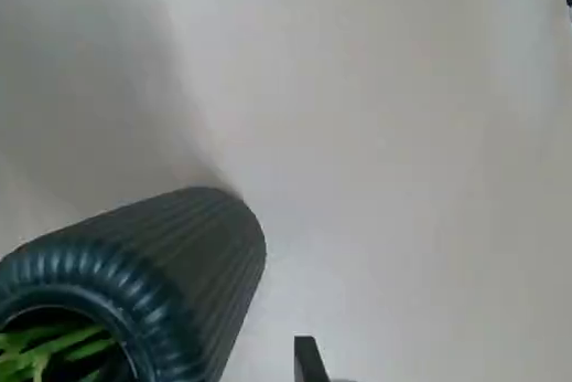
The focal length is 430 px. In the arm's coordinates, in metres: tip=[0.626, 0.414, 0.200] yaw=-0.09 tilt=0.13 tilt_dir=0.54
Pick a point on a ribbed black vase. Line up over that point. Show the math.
Ribbed black vase: pixel (127, 298)
Spot straight below the gripper: (221, 351)
Error right in the picture ≈ -0.029 m
Error up in the picture ≈ 0.026 m
Picture right, in the arm's axes = (cos(yaw), sin(yaw)) = (cos(-0.09), sin(-0.09)) = (0.996, -0.090)
Picture up, in the arm's axes = (-sin(yaw), cos(yaw)) = (0.090, 0.996)
Move = error right · picture right + error up · picture up = -0.029 · (0.996, -0.090) + 0.026 · (0.090, 0.996) = (-0.027, 0.029) m
Goal = tip + move = (0.626, 0.414) + (-0.027, 0.029) = (0.599, 0.443) m
Length of the move = √((-0.027)² + 0.029²) = 0.040 m
Lined up already (within 0.02 m)? 0.040 ≥ 0.02, so no
